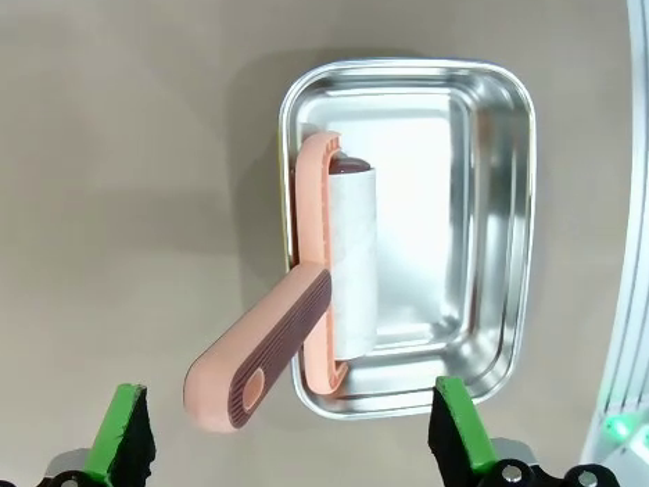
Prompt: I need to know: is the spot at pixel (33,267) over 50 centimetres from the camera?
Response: no

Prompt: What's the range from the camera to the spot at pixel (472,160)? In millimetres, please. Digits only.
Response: 290

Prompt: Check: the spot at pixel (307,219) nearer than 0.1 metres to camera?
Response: no

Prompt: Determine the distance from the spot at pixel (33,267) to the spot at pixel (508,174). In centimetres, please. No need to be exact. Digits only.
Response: 29

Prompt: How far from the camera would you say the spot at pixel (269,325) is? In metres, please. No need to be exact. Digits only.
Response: 0.17

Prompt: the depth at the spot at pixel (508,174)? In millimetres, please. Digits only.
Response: 263

